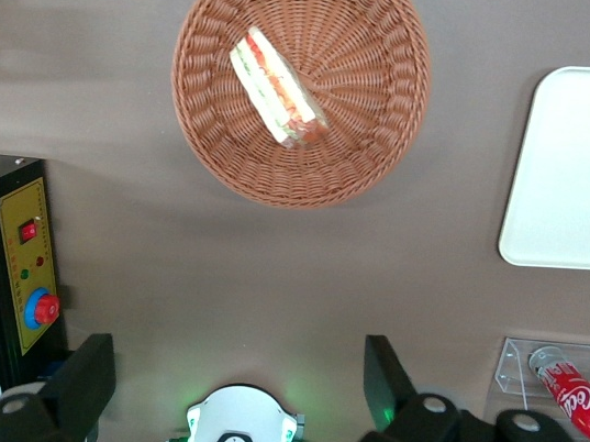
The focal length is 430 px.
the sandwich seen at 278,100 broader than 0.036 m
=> Yes
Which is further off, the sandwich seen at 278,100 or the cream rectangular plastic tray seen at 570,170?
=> The cream rectangular plastic tray sits farther back.
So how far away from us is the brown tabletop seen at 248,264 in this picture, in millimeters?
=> Estimated at 632 mm.
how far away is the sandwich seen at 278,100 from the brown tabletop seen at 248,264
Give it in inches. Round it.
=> I get 11 in.
